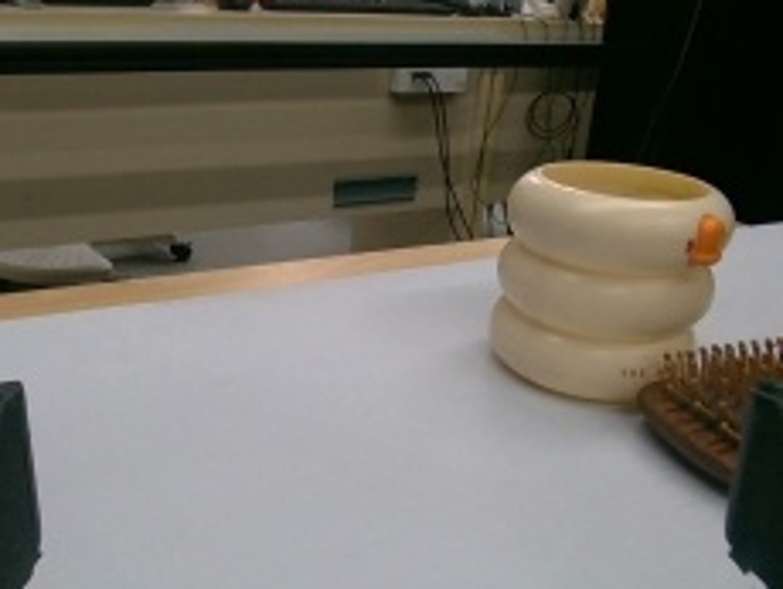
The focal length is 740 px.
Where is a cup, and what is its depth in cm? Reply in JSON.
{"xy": [604, 277], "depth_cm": 34.9}
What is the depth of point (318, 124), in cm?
154.7
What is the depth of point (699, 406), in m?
0.322
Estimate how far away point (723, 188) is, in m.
1.530
